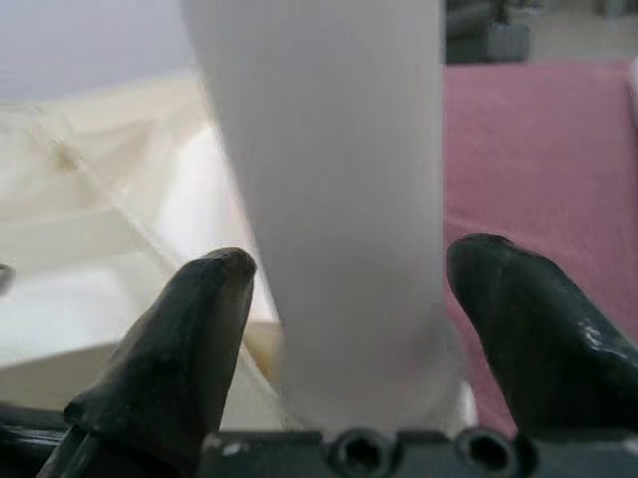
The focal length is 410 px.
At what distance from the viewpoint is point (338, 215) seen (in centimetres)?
7.0

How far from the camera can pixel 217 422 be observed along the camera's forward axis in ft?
0.23

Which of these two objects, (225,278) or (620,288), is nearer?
(225,278)

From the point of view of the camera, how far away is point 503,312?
75 mm

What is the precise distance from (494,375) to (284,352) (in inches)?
1.81

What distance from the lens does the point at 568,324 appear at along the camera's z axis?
0.204 feet

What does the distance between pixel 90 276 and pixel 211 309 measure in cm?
16.8

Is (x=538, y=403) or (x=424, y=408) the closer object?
(x=538, y=403)

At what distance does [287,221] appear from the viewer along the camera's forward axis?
2.95 inches

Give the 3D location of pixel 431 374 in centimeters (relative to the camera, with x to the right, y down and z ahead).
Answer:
(2.5, 3.2, 9.1)

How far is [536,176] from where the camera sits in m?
0.22

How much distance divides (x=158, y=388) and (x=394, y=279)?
0.04 m

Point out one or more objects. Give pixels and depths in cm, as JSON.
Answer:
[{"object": "tube", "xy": [339, 200], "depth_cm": 6.9}]

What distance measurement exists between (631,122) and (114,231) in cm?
32.4

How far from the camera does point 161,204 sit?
254 millimetres

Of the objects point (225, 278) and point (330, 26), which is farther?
point (225, 278)

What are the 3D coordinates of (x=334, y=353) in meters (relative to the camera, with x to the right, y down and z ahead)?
(0.003, 0.026, 0.087)

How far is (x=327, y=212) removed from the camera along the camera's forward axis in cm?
7.1
